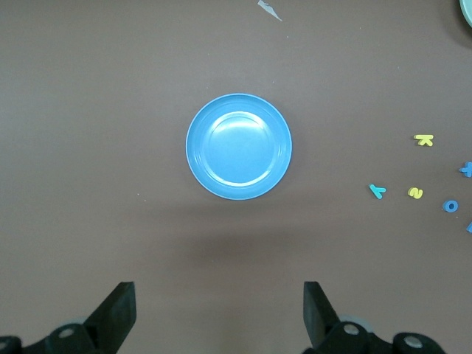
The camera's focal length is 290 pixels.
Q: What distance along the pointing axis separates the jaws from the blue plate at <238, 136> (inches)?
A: Roughly 15.5 in
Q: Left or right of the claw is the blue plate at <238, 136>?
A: Right
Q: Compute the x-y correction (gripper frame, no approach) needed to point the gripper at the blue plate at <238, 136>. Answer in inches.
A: 0.4 in to the right, 4.4 in up
